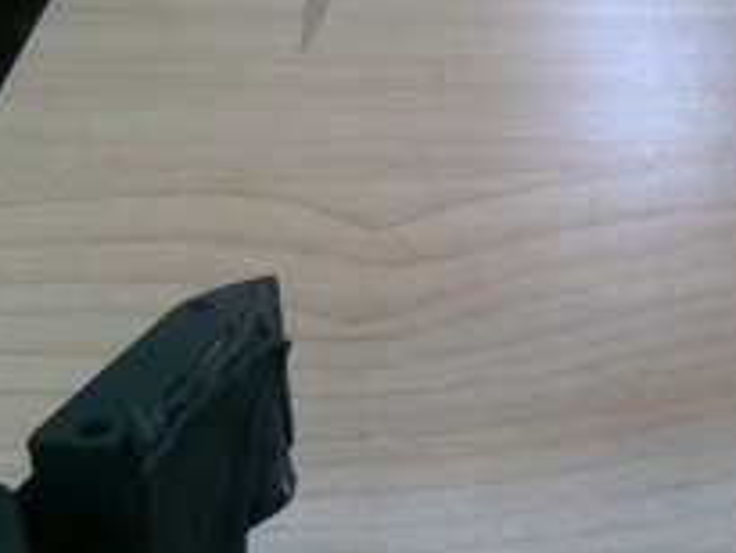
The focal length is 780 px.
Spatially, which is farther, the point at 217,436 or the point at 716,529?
the point at 716,529

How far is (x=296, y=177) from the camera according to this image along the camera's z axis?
18.0 cm

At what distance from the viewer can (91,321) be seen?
15.7cm

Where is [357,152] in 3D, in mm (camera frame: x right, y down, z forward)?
(-2, -28, 184)

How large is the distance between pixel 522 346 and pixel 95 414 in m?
0.089

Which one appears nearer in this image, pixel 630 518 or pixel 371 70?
pixel 630 518

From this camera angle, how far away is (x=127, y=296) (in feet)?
0.526

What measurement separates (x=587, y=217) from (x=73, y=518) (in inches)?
4.85

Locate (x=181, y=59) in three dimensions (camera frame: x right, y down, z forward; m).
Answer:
(-0.046, -0.055, 0.215)

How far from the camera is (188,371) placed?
7.5cm

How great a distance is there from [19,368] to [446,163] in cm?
9.3

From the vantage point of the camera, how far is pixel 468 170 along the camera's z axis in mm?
177

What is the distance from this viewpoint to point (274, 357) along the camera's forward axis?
9.2 centimetres

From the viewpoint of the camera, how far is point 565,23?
0.215 metres

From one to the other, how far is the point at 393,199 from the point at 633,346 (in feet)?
0.203

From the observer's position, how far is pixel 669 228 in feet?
0.522

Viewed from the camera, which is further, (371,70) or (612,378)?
(371,70)

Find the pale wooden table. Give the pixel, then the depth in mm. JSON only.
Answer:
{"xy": [511, 152], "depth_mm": 179}
